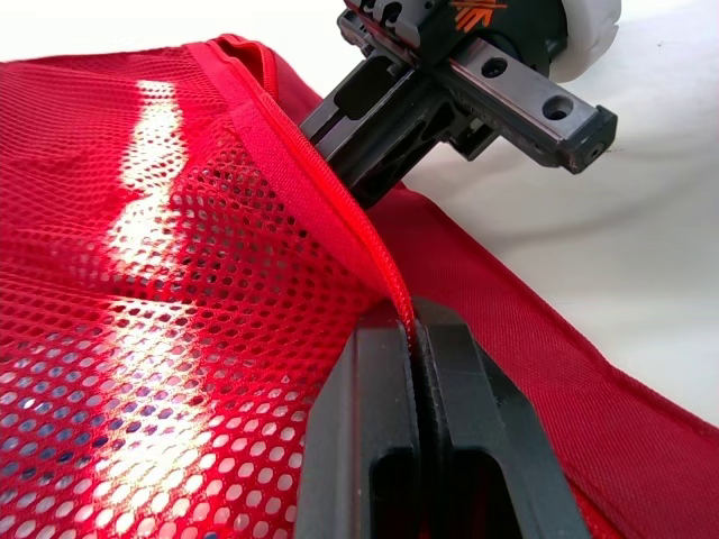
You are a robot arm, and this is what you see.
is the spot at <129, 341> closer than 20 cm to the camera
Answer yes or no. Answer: yes
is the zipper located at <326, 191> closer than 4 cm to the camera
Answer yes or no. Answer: no
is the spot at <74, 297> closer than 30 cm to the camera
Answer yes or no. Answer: yes
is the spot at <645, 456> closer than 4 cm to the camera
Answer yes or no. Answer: no
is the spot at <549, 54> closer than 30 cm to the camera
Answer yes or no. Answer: yes
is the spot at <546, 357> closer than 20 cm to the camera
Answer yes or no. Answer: yes
